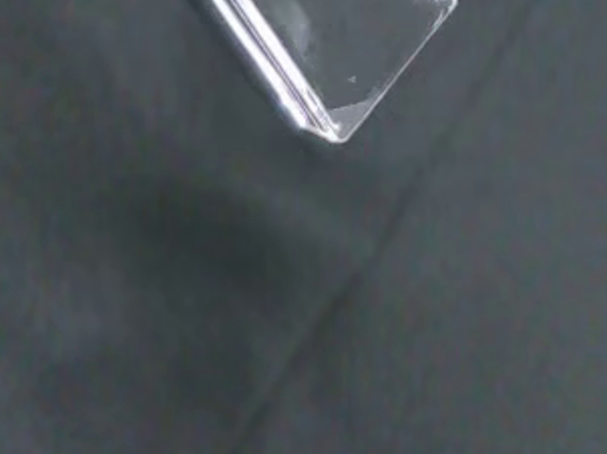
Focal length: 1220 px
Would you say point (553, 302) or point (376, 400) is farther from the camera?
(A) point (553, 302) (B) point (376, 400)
(A)
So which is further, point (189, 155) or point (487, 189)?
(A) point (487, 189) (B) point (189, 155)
(A)
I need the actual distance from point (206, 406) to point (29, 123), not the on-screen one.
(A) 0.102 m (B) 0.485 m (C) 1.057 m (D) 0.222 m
(A)
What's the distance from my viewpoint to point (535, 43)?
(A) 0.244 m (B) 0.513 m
(B)
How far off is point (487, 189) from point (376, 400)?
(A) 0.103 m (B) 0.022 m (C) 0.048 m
(A)
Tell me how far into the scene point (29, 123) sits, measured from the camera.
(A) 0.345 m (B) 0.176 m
(A)
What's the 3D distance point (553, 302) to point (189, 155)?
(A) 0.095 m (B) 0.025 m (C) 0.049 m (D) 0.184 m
(D)
